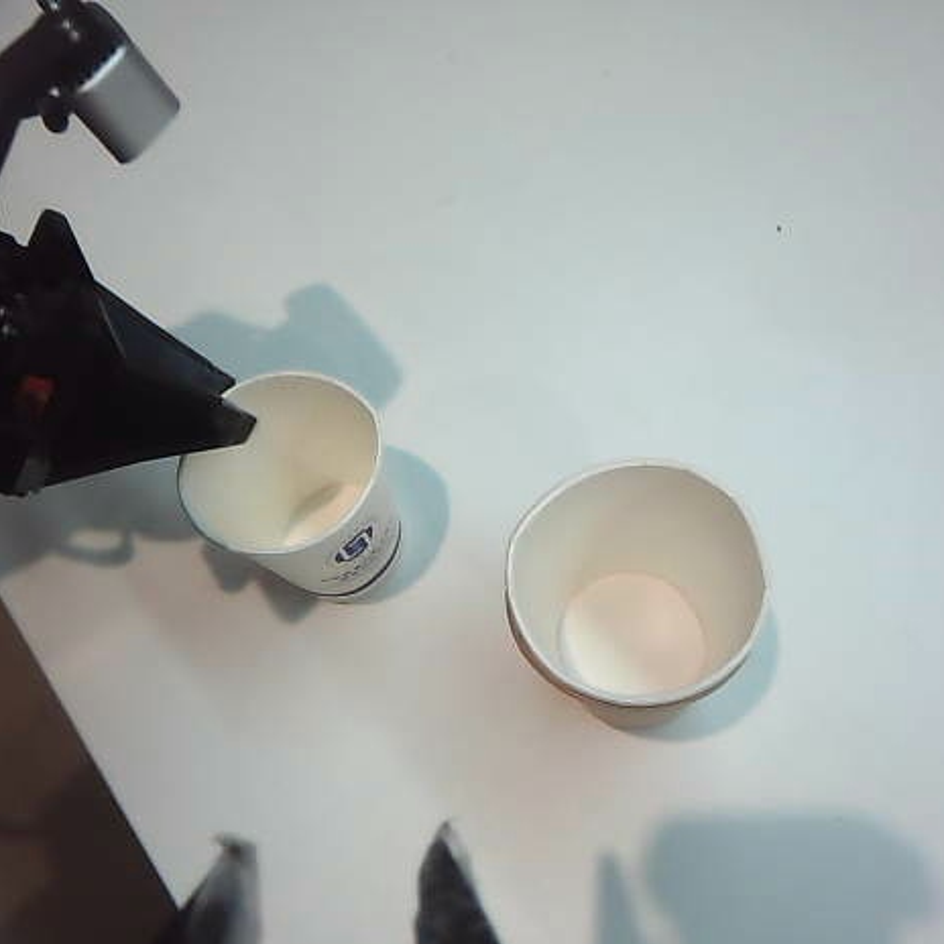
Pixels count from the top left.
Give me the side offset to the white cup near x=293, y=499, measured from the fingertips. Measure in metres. left: 0.056 m
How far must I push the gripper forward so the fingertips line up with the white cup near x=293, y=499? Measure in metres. 0.275 m
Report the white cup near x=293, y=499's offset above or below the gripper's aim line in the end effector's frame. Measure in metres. down: 0.133 m
